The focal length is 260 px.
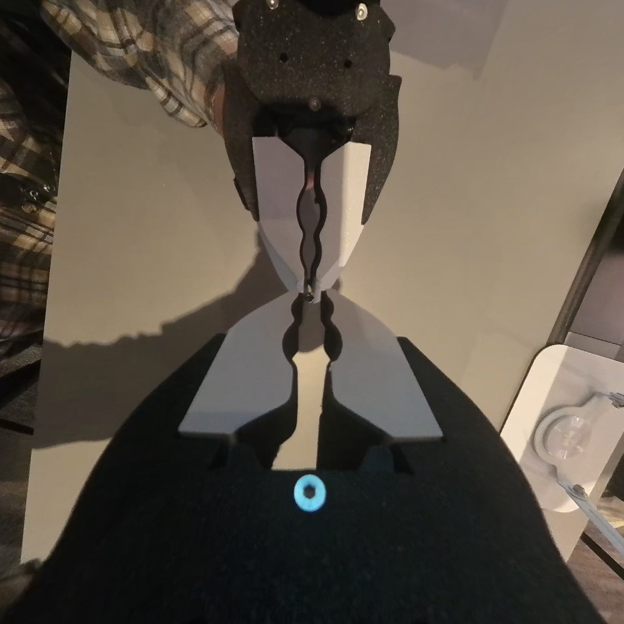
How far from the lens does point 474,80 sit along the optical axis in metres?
0.270

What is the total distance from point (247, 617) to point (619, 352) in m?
0.504

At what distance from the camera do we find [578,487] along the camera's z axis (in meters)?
0.345

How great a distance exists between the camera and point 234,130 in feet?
0.432

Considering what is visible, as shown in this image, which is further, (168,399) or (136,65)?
(136,65)

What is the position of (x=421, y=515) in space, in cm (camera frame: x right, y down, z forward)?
(1.9, 3.6, 4.7)

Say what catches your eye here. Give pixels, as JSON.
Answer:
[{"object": "nut", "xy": [308, 297]}]

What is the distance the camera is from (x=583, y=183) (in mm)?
295

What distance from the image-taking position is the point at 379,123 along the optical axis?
0.137 meters

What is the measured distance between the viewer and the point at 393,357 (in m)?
0.086

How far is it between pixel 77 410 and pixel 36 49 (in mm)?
410

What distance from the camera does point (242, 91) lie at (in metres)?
0.128

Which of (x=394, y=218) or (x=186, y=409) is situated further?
(x=394, y=218)

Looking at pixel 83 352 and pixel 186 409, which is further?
pixel 83 352

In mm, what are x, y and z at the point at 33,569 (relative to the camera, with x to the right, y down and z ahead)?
(-366, 338, 344)

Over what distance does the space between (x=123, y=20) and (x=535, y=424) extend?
0.590 metres

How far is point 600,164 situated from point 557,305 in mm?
160

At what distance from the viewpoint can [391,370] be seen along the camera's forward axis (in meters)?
0.081
